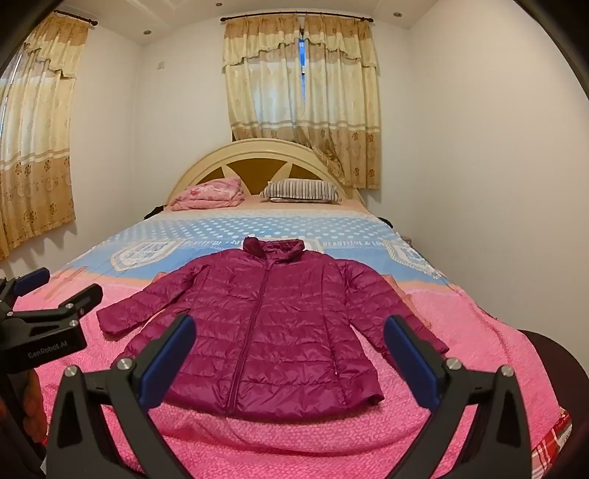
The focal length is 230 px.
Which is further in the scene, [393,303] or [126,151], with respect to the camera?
[126,151]

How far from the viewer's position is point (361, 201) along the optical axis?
6.510ft

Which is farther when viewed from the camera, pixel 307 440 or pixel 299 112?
pixel 299 112

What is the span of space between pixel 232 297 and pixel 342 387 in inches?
12.54

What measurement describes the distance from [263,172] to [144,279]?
1.59 m

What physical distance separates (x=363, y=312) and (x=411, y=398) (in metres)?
0.23

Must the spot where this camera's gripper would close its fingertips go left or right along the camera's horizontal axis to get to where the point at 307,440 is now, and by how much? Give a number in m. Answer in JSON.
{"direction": "right", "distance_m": 0.026}

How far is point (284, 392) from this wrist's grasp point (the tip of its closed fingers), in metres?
0.22

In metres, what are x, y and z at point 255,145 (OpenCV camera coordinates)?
(-0.290, -0.962, 1.872)

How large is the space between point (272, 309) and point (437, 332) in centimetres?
36.7

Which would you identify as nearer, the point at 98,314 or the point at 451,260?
the point at 98,314

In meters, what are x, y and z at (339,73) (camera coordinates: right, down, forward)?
(0.472, -1.609, 1.533)

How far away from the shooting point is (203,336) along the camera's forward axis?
384mm

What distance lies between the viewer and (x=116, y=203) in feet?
5.97

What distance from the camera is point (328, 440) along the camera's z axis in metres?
0.22

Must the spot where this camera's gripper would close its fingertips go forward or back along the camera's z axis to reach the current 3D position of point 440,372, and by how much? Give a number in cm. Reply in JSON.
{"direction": "back", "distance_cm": 6.7}

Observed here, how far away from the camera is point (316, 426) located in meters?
0.24

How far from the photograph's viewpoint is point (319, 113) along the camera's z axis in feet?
5.76

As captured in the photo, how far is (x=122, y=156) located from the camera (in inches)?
70.19

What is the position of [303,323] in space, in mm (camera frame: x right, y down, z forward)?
(31, 139, 426)

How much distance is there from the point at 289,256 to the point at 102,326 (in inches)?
21.57

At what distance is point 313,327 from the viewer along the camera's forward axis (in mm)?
413

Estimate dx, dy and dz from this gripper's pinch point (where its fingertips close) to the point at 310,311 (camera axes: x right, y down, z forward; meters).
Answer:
(0.046, 0.087, 0.329)

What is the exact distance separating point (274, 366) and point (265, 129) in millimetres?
2024

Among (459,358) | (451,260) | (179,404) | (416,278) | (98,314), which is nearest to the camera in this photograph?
(179,404)

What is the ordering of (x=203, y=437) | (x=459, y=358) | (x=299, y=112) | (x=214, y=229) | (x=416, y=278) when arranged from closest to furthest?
(x=203, y=437), (x=459, y=358), (x=416, y=278), (x=214, y=229), (x=299, y=112)

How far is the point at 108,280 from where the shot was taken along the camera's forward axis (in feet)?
1.93
